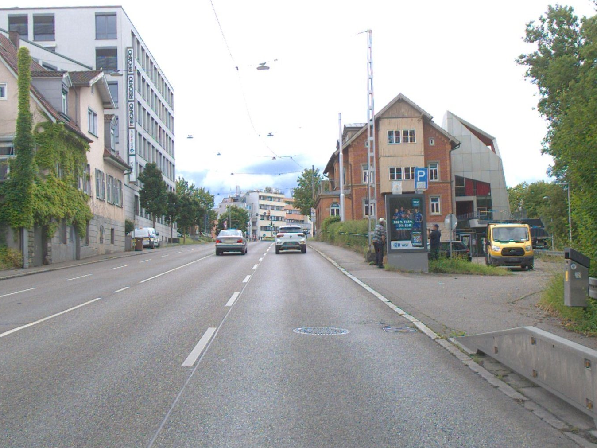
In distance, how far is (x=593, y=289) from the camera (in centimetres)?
1079

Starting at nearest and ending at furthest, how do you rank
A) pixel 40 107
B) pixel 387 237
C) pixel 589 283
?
pixel 589 283 < pixel 387 237 < pixel 40 107

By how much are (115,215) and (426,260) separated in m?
30.4

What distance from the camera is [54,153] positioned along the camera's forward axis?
120 feet

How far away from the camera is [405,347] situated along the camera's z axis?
30.4 ft

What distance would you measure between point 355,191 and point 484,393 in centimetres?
6631

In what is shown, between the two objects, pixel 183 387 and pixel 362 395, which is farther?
pixel 183 387

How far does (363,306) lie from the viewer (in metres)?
14.0

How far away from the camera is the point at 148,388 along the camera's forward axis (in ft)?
22.0

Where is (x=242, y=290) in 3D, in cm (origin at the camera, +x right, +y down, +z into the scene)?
(-134, 153, 1721)

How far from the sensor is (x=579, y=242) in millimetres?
12031

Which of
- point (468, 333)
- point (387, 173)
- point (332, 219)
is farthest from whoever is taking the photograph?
point (387, 173)

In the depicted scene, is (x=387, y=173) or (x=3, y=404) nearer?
(x=3, y=404)

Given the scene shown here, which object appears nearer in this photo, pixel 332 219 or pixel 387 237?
pixel 387 237

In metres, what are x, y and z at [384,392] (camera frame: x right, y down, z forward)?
(0.81, 1.50, 6.68)

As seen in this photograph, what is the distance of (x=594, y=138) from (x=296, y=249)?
30.3 m

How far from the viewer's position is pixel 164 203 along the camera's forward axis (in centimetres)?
7570

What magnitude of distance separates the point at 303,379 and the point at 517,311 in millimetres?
6956

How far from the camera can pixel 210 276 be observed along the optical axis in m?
22.2

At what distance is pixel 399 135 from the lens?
2880 inches

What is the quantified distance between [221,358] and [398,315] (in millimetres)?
4955

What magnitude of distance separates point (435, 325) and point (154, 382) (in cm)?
543

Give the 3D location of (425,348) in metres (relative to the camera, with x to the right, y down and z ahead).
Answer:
(1.62, 1.52, 9.10)
